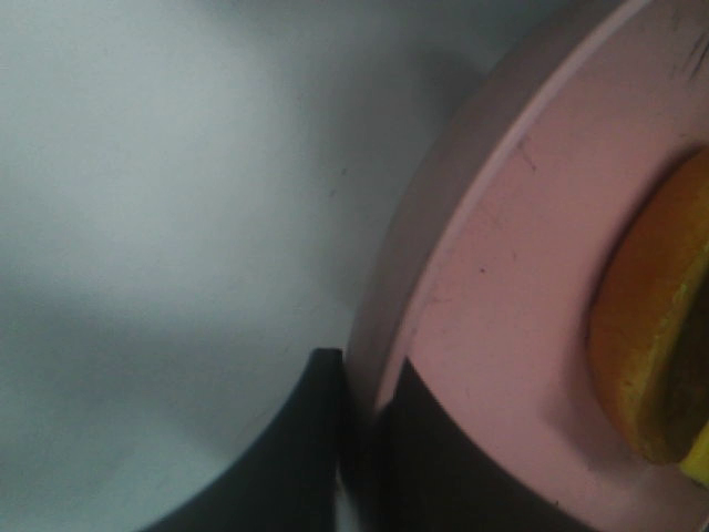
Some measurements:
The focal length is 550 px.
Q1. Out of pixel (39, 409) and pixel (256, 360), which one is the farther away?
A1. Pixel (256, 360).

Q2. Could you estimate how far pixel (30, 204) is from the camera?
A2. 16.9 cm.

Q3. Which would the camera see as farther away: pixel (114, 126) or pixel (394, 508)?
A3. Pixel (114, 126).

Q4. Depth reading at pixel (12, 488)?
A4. 19.3 cm.

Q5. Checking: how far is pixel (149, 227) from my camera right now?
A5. 19.0 cm.

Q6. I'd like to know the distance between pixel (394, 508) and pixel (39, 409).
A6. 15.6 cm.

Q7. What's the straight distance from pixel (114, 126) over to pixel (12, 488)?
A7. 12.9 cm.

